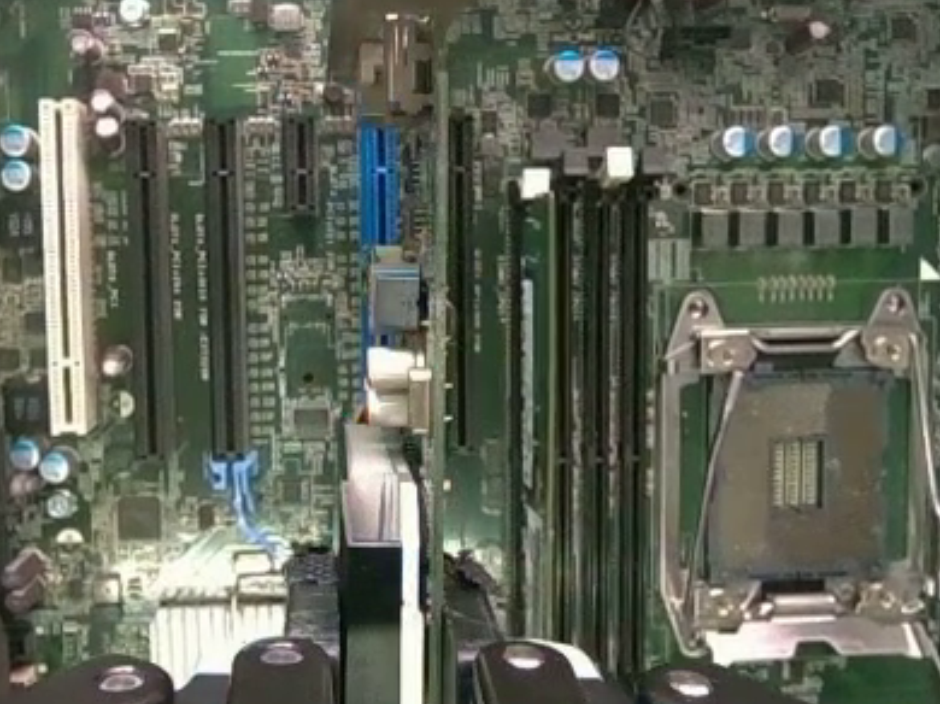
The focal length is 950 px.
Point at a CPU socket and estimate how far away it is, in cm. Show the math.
Pixel: (801, 500)
Edge pixels: (796, 325), (806, 643)
Apparent span = √((806 - 796)² + (643 - 325)²) = 318 px
Physical span ≈ 8.7 cm
Depth = focal length × physical span / apparent span = 950 × 8.7 / 318 = 26.0 cm
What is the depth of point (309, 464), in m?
0.259
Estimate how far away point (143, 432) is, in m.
0.252
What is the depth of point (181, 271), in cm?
25.5
